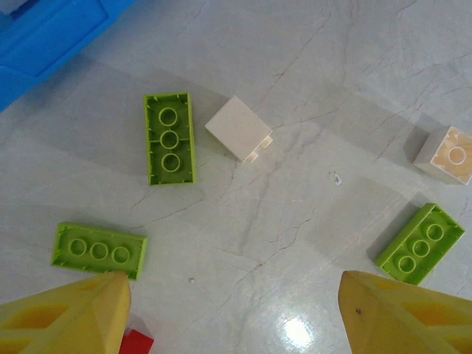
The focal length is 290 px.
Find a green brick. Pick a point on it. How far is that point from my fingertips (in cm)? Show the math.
Where the fingertips would meet: at (234, 287), depth ≈ 9.3 cm
Green brick: at (87, 248), depth ≈ 20.9 cm
Forward = object depth - fingertip depth = 20.9 - 9.3 = 11.6 cm
Right of the fingertips ≈ -10.5 cm
Down from the fingertips ≈ 1.6 cm
Distance = √(forward² + right² + down²) = √(11.6² + (-10.5)² + 1.6²) = 15.7 cm
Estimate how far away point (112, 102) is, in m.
0.220
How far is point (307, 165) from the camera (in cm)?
22.4
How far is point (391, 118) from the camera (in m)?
0.225
